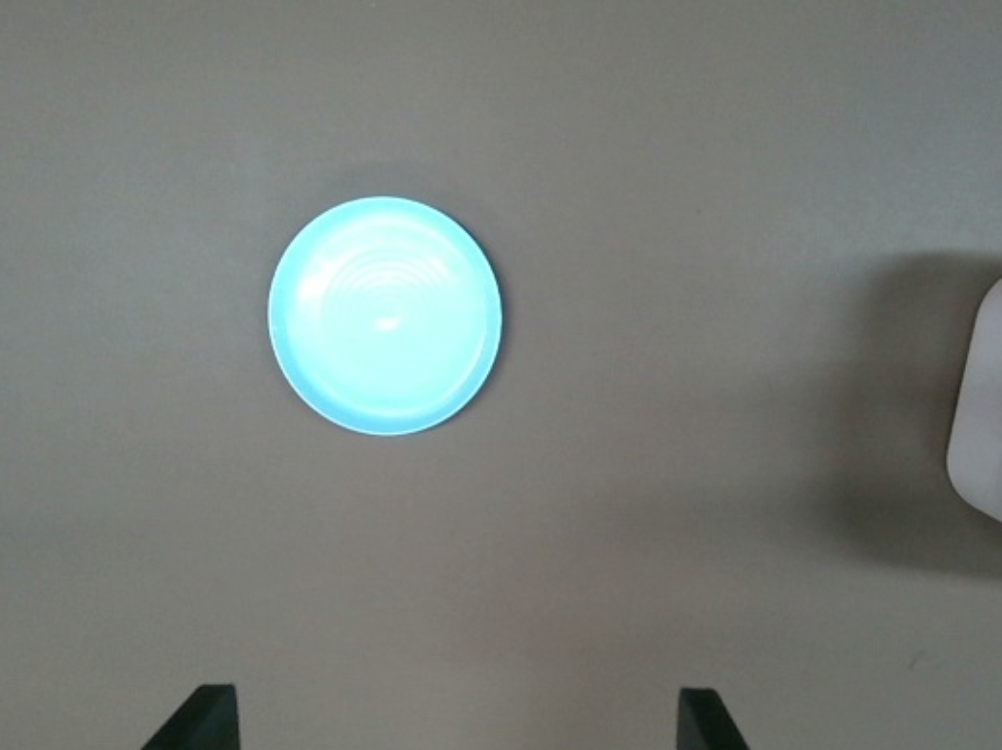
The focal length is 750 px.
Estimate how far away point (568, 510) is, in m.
0.622
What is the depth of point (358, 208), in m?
0.574
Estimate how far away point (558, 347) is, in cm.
59.9
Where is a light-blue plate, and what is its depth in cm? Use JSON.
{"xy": [385, 306], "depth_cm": 58.9}
